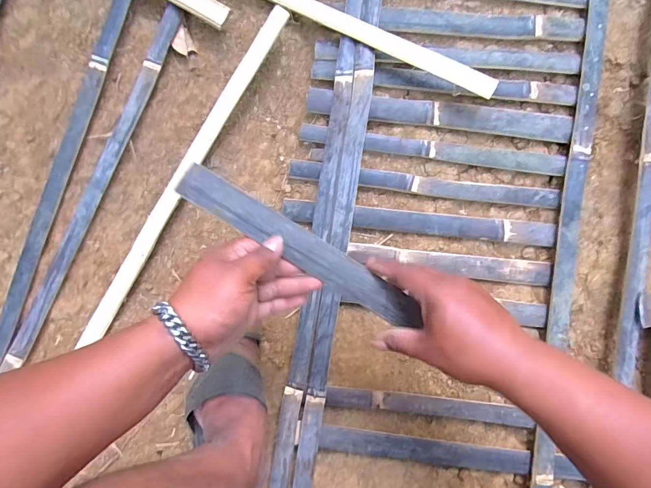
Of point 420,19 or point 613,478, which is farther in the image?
point 420,19

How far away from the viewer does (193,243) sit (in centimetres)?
57.8

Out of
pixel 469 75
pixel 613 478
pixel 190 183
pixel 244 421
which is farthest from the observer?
pixel 469 75

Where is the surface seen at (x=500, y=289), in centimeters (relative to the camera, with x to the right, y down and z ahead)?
(24.8, 6.6, 55.8)

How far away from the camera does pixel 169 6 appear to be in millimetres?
562

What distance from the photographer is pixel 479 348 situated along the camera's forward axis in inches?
12.30

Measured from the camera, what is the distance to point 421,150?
1.853 ft

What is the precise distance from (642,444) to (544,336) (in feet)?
1.022

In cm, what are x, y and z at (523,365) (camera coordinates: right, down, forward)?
(15.1, 9.3, 29.8)

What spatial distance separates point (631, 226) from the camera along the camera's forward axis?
549 mm

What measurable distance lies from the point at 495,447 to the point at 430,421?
0.092 m

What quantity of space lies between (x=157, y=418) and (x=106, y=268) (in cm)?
22.6

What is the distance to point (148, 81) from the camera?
56.1cm

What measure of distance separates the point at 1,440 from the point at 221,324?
0.140 meters

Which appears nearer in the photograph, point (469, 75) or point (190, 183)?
point (190, 183)

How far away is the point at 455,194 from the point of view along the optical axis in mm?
561

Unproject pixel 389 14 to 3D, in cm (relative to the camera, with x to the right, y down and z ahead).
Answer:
(9.3, -33.2, 57.5)

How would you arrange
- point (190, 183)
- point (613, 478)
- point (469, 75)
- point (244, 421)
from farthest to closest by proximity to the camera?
point (469, 75)
point (244, 421)
point (190, 183)
point (613, 478)

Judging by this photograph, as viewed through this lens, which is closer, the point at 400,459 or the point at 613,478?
the point at 613,478

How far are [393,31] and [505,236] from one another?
334 mm

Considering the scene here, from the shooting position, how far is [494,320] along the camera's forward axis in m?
0.317

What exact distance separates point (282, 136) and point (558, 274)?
1.420 ft

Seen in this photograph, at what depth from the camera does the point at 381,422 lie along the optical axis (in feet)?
1.832
